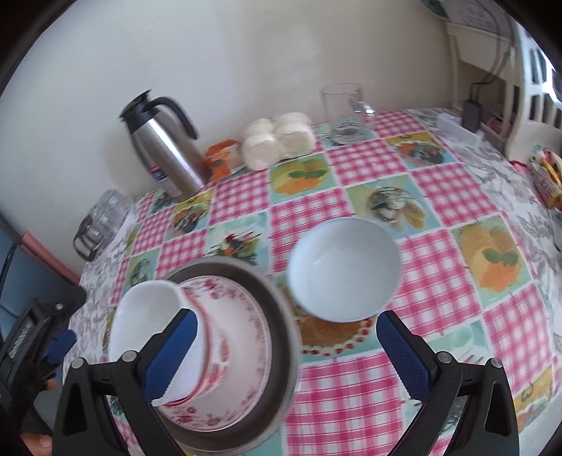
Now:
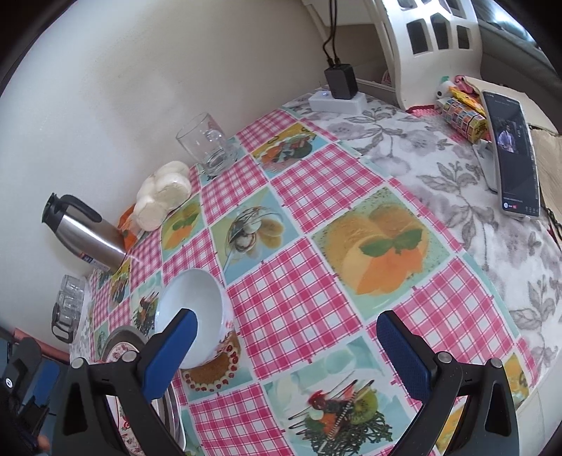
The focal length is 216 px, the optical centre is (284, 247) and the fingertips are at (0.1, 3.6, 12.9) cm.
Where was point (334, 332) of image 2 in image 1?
[463, 312]
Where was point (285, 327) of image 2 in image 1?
[426, 299]
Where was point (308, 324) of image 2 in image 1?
[445, 301]
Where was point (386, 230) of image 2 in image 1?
[498, 247]
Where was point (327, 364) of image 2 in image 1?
[454, 338]
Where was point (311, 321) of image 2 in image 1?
[448, 298]
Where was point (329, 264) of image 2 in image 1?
[463, 257]
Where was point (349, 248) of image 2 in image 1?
[476, 250]
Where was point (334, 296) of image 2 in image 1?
[466, 283]
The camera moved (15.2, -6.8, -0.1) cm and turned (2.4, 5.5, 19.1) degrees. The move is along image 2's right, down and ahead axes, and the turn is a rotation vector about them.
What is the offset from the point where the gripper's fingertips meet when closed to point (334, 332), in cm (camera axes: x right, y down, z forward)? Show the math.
Match in image 1: (463, 312)
Lens distortion: too large to triangulate
Depth ≈ 19.3 cm
Right of the camera ≈ 4.8 cm
Down from the camera ≈ 8.2 cm
From the fingertips = (right, down, depth) − fingertips = (4.8, 8.2, 19.3) − (0.1, 3.6, 12.9) = (4.7, 4.6, 6.4) cm
Between the fingers? no
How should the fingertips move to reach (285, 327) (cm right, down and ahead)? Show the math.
Match in image 1: (426, 299)
Lens distortion: too large to triangulate
Depth ≈ 21.5 cm
Right of the camera ≈ 0.0 cm
Down from the camera ≈ 8.4 cm
From the fingertips = (right, down, depth) − fingertips = (0.0, 8.4, 21.5) − (0.1, 3.6, 12.9) = (-0.1, 4.8, 8.6) cm
Between the fingers? no
